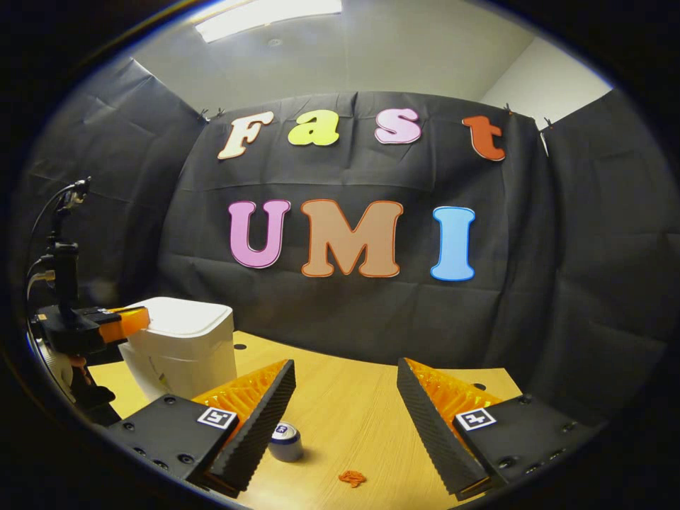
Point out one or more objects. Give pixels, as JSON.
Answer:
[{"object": "white bin", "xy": [184, 347]}, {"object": "pop can", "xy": [285, 440]}]

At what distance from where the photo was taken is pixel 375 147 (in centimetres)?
84.3

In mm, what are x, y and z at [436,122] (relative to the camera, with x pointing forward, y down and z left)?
(816, -682, -418)

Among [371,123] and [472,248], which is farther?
[371,123]

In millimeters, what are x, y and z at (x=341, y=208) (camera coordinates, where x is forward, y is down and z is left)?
(810, -188, -4)

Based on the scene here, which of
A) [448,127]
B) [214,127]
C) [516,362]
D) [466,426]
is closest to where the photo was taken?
[466,426]

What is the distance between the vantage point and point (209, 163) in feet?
3.300

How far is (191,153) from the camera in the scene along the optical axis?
1068 mm

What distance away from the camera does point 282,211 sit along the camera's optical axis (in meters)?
0.852

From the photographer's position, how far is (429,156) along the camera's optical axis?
789mm

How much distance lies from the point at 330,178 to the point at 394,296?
1.781 feet

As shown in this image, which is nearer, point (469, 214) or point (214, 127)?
point (469, 214)

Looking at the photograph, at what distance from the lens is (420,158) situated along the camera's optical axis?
790 mm

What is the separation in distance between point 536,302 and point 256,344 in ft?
3.593

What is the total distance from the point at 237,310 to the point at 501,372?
105.7 cm

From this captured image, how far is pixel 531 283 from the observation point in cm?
64.5

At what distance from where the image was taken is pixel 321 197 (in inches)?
32.81

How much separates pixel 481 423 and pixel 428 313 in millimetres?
729
